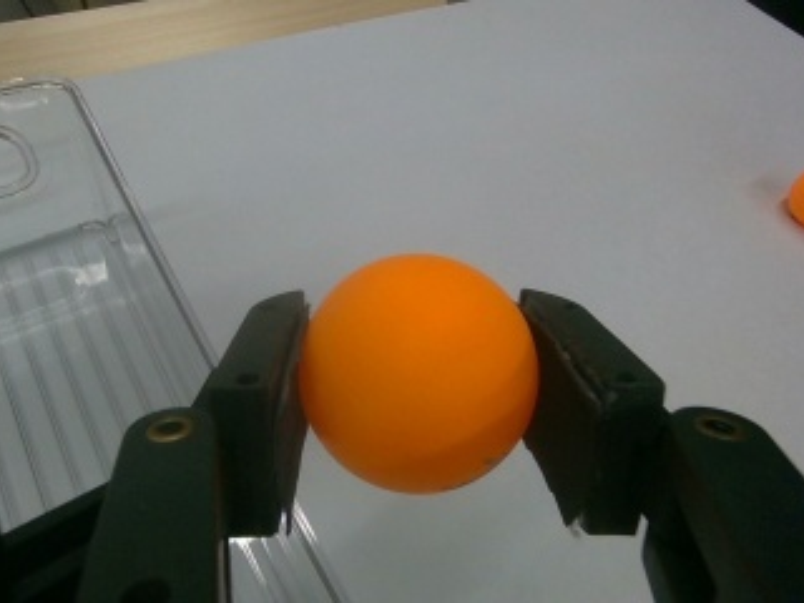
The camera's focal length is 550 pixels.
the orange ball at (420, 353) how wide
(Unit: centimetres) Just the number.
3.4
